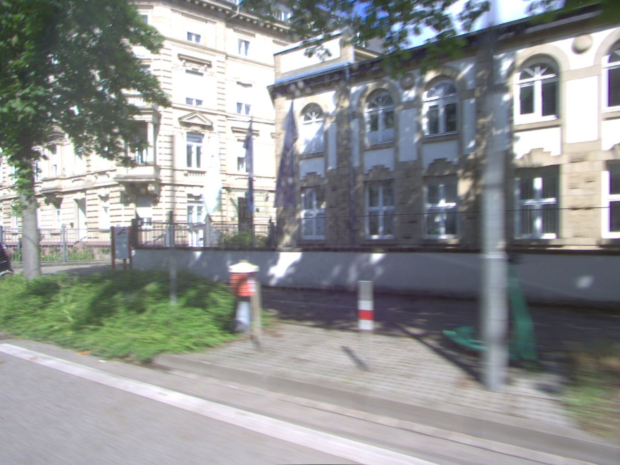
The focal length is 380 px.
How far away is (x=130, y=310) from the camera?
19.6 ft

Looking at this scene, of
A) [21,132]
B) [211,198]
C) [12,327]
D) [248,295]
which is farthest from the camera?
[211,198]

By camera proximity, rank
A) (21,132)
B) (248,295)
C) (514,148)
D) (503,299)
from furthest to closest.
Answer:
(514,148)
(21,132)
(248,295)
(503,299)

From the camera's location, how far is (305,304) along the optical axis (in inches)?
311

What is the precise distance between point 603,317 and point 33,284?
11.1 meters

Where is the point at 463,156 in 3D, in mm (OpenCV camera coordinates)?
(5475, -2592, 13419)

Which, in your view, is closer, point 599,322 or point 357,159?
point 599,322

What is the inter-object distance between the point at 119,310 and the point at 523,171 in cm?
1250

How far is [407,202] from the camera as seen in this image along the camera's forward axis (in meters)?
14.5

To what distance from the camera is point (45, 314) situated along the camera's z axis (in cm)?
694

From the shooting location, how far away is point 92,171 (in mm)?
25631

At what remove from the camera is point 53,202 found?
28685mm

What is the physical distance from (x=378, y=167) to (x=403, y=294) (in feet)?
25.3

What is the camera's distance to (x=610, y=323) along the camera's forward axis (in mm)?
5710

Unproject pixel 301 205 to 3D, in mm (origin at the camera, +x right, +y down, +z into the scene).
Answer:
(-366, -1149, 17204)

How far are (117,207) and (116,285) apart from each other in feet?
64.1

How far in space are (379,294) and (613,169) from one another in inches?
357

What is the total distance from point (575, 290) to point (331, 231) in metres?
10.4

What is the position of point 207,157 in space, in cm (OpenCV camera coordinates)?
(-666, -472, 2520)

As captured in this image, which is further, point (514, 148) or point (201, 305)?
point (514, 148)

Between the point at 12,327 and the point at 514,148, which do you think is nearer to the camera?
the point at 12,327

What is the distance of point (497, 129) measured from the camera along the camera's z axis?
3552 mm

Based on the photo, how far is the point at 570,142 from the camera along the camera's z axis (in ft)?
38.5
